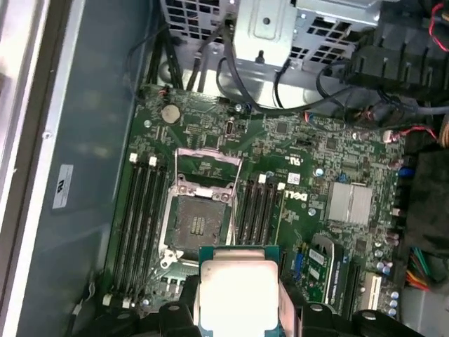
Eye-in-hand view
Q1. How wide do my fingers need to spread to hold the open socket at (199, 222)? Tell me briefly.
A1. The width of the open socket at (199, 222) is 0.075 m.

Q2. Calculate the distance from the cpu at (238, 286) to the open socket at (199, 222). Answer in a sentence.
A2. Going straight from the cpu at (238, 286) to the open socket at (199, 222) covers 0.154 m.

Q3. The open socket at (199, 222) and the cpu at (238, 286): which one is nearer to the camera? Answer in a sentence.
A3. Of the cpu at (238, 286) and the open socket at (199, 222), the one nearer the lens is the cpu.

